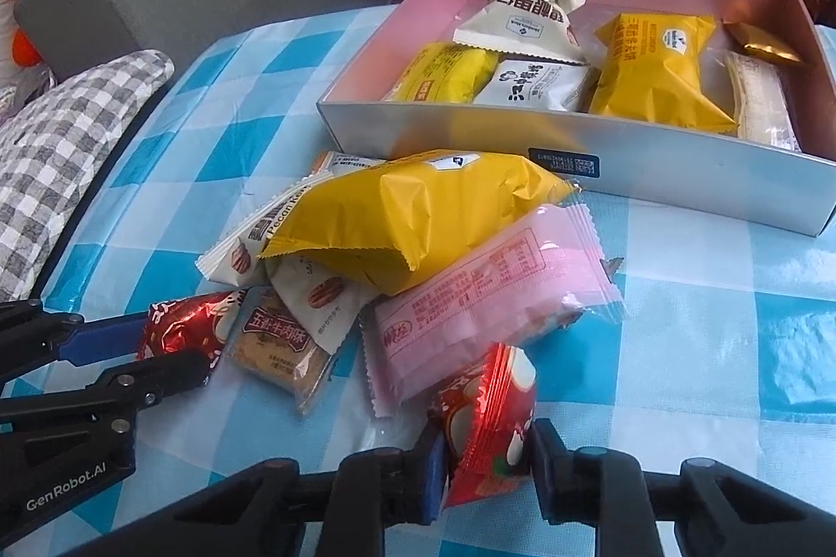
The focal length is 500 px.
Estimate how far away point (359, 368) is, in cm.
20.2
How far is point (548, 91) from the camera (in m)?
0.221
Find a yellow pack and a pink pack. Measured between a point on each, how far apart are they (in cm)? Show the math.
Yellow pack: at (391, 224), depth ≈ 14.8 cm
Pink pack: at (527, 282), depth ≈ 15.6 cm
Offset across the image ≈ 4.5 cm
Depth offset = 15.6 − 14.8 = 0.8 cm
Total distance = √(offset across the image² + depth offset²) = √(4.5² + 0.8²) = 4.6 cm
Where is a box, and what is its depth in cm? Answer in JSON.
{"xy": [700, 171], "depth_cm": 18.7}
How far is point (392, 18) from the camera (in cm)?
26.1
